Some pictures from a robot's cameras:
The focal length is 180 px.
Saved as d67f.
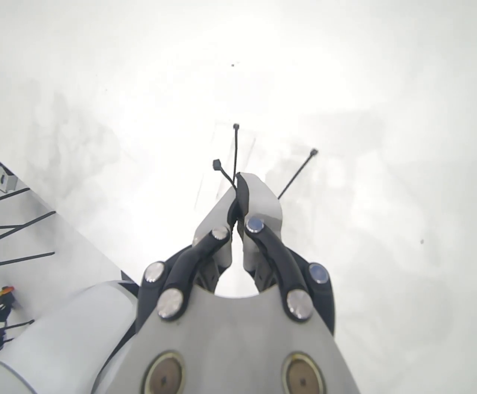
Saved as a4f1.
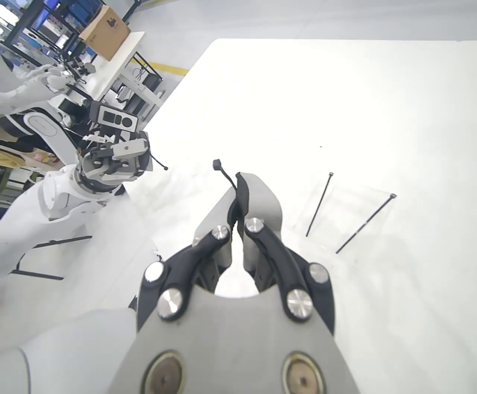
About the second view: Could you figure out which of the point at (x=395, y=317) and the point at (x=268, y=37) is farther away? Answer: the point at (x=268, y=37)
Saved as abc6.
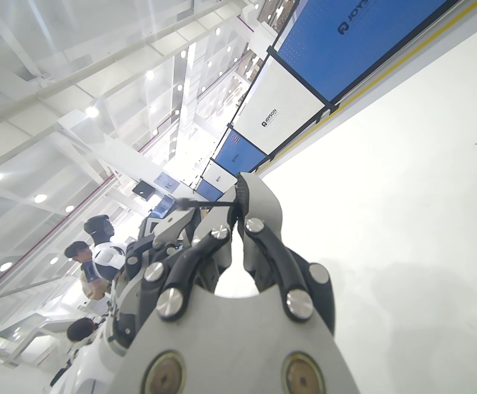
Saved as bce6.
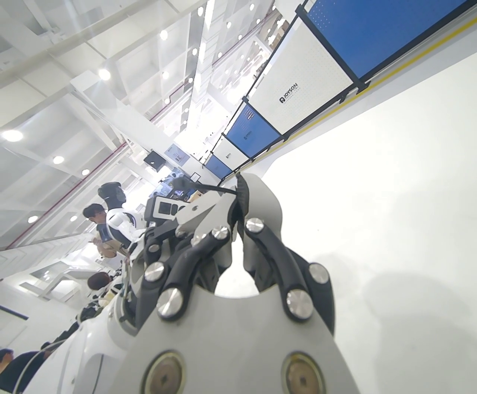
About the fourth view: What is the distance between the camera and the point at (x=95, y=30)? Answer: 163.0 inches
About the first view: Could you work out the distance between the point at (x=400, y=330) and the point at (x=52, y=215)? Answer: 103.1 inches
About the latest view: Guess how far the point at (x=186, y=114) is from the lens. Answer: 281.9 inches
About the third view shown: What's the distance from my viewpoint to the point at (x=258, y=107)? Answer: 98.7 inches
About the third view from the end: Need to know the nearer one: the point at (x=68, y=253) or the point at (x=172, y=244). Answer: the point at (x=172, y=244)
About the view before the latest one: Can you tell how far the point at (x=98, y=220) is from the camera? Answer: 55.1 inches
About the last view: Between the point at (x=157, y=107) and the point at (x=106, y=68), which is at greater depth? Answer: the point at (x=157, y=107)
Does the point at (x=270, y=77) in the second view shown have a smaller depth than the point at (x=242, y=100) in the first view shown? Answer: nope
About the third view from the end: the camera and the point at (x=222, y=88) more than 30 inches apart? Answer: nope
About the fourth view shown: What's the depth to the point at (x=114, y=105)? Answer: 182.0 inches
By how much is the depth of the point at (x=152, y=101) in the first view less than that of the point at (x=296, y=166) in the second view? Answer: 3.1 inches
